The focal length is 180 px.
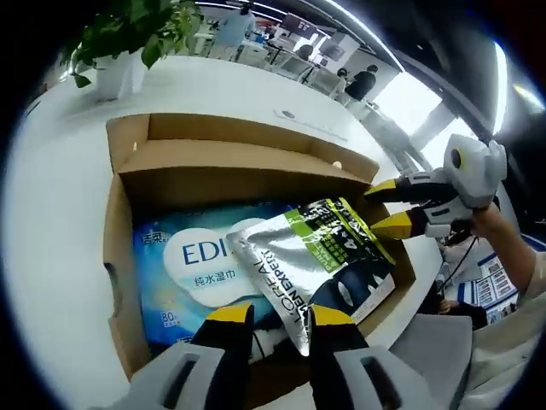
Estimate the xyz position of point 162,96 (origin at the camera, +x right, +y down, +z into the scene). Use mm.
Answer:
(-271, -289, 264)

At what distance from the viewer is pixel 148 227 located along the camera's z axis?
0.123 meters

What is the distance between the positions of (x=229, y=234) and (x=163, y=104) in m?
0.339

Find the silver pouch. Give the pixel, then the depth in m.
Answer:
[320, 260], 0.161 m

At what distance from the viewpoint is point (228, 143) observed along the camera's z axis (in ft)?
0.765

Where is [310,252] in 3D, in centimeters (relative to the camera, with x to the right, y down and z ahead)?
(2.6, 2.7, 16.4)

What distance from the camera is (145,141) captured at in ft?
0.539

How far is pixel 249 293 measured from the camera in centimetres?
13.1

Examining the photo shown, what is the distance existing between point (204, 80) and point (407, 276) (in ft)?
2.164

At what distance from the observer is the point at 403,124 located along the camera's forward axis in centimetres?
311.9

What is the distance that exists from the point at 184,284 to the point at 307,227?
0.126 m

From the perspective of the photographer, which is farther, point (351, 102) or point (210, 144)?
point (351, 102)

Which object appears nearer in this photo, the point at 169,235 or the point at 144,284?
the point at 144,284

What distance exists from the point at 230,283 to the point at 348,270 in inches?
4.25

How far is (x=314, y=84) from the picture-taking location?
2412 millimetres

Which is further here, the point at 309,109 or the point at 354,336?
the point at 309,109

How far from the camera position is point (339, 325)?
81mm

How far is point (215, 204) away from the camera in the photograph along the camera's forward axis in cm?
15.6
